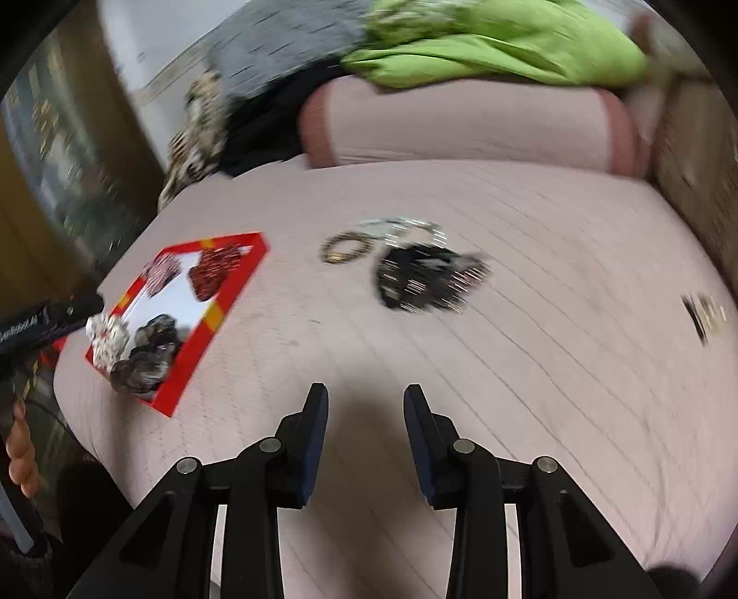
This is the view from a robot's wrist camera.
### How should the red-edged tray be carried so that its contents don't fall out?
Keep it level

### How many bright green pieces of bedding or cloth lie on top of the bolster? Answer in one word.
One

### How far away does the pink bolster at (461,124) sit from the point where this was shot?
Estimated at 44.4 centimetres.

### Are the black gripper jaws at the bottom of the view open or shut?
Open

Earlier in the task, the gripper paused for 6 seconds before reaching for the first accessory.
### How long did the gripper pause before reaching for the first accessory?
6 seconds

### Could you estimate how far point (548,310) is from the camera?
Looks like 22.5 centimetres.

